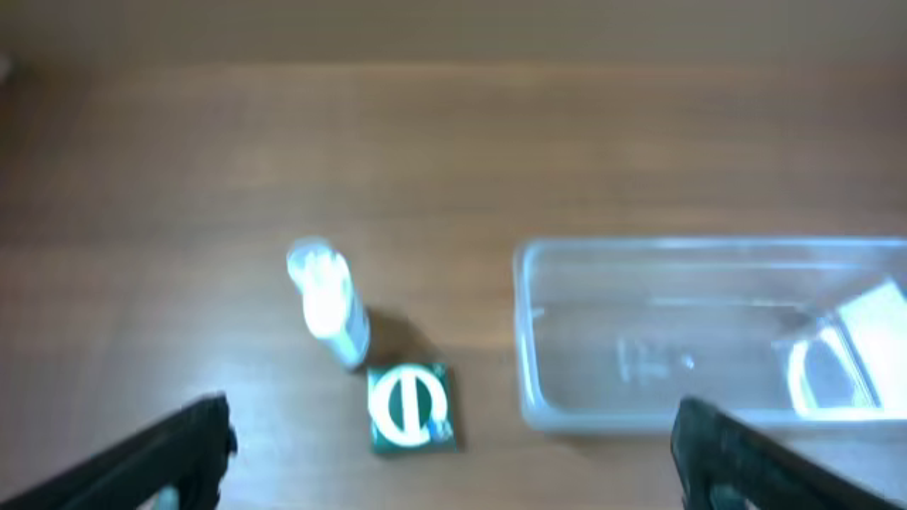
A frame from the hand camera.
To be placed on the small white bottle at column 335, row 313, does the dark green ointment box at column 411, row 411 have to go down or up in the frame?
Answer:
up
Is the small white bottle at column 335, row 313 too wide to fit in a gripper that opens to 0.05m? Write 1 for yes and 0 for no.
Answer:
0
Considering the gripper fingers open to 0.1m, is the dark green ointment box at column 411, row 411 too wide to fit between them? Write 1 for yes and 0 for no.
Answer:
0
